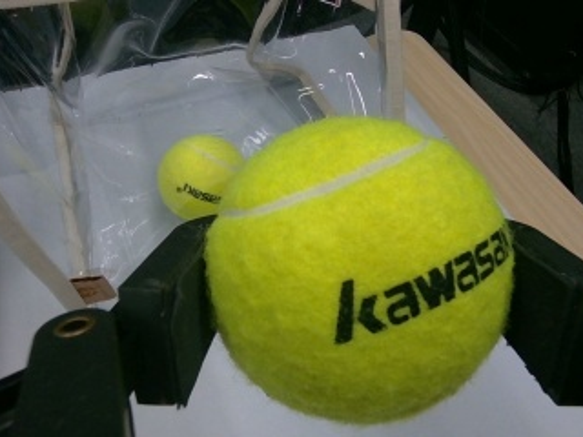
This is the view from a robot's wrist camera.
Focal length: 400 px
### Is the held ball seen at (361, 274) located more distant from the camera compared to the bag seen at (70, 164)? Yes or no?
no

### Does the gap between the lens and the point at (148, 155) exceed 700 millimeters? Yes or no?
no

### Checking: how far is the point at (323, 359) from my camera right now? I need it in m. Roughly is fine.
0.07 meters

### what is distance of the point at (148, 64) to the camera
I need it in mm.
384 millimeters

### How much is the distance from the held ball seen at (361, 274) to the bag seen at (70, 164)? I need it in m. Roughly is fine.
0.36 meters

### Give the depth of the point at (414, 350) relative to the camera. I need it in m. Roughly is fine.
0.07 meters

